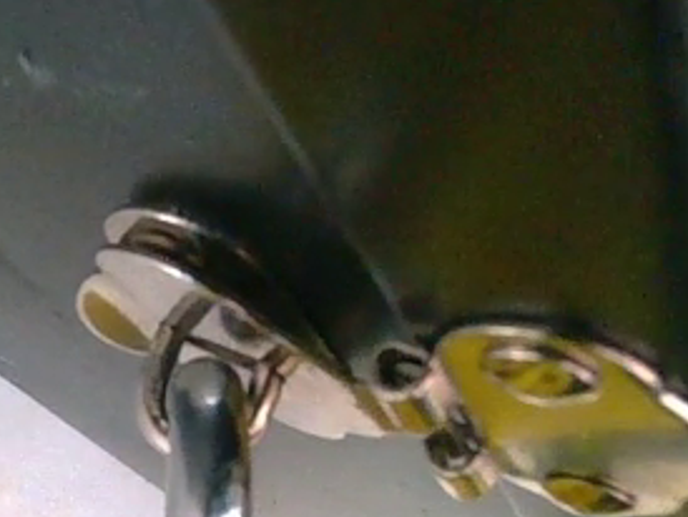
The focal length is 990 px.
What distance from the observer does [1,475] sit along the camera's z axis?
122 mm

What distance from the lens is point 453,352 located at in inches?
2.36

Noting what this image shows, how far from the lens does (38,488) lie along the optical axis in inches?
5.05

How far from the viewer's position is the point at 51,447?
5.11 inches

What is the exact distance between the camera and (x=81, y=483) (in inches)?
5.36

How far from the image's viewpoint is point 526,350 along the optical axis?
5.7cm
